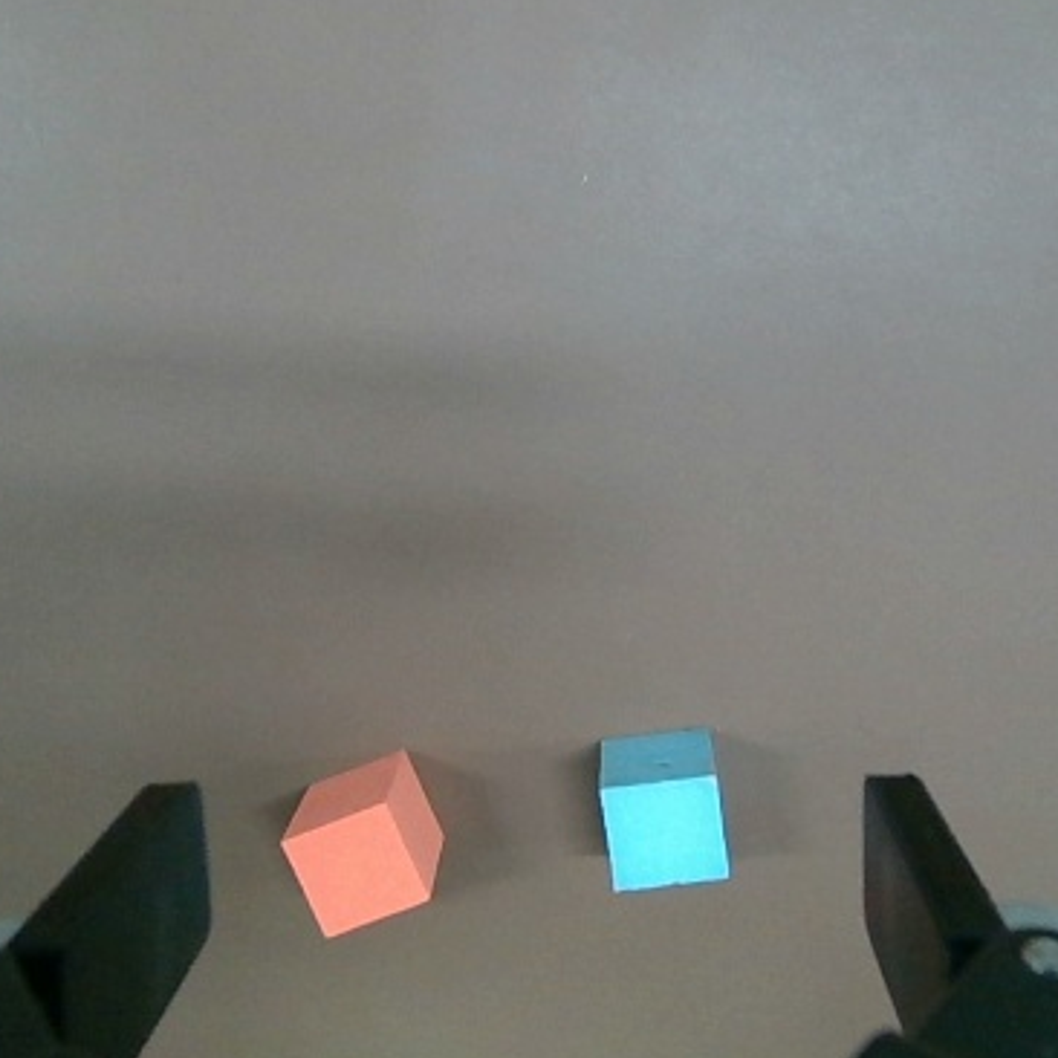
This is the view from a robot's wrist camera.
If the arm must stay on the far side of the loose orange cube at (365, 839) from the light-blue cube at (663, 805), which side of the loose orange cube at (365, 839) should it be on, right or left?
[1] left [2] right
[1] left
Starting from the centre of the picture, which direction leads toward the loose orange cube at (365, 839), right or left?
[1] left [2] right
[1] left
